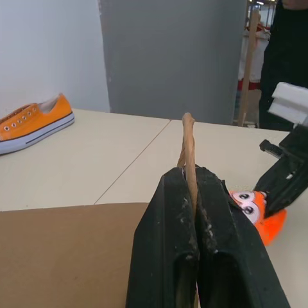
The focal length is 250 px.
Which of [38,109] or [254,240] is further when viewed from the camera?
[38,109]

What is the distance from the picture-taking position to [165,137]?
573 mm

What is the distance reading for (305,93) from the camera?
6.84 inches

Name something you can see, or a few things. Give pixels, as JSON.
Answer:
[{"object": "twisted handle", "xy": [186, 144]}]

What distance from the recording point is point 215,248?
0.183 ft

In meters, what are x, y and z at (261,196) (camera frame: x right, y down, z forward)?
(0.102, 0.041, 0.236)

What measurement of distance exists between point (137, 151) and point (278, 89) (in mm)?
360

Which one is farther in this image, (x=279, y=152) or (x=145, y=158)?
(x=145, y=158)

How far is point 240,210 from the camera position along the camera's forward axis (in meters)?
0.066

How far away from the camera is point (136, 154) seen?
0.506 m

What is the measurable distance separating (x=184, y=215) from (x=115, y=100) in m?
0.953

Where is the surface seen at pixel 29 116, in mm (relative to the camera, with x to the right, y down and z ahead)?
(-275, -82, 572)

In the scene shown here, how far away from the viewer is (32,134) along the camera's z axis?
55.7cm

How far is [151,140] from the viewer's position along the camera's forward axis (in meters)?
0.562

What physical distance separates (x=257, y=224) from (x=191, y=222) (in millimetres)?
194

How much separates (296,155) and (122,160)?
0.326 m

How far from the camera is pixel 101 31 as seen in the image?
878mm

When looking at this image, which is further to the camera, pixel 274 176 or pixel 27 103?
pixel 27 103
